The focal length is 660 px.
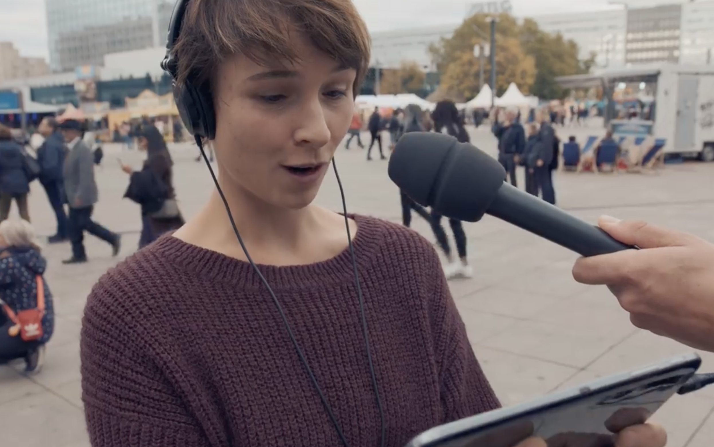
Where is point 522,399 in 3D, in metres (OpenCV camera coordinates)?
(0.96, 1.02, 3.86)

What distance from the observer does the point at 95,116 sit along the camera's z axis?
45.7 m

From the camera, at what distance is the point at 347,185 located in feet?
46.1

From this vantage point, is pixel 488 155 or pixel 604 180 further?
pixel 604 180

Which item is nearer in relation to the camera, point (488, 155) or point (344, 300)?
point (488, 155)

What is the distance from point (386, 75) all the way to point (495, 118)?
4583cm

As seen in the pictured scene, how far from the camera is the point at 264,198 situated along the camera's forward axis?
1195 mm

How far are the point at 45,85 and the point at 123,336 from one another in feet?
239

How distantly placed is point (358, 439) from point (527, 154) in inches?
387

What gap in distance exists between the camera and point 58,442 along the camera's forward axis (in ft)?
11.4

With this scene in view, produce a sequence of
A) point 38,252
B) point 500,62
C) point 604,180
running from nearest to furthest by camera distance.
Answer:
point 38,252
point 604,180
point 500,62

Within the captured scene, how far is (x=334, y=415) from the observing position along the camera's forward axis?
45.5 inches

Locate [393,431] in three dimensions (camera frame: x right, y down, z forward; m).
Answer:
(0.07, 0.38, 1.22)

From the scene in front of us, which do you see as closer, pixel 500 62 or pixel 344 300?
pixel 344 300

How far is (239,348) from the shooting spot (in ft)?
3.66

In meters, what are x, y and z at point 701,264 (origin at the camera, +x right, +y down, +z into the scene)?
(0.48, 0.06, 0.94)

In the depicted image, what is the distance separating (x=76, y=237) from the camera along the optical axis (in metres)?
7.63

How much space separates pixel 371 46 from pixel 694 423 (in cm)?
326

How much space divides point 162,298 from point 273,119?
0.36 m

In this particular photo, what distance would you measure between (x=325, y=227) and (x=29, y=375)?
383 cm

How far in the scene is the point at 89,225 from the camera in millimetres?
7609

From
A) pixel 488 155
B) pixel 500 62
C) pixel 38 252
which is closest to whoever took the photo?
pixel 488 155

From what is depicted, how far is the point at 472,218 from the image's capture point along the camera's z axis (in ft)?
3.49
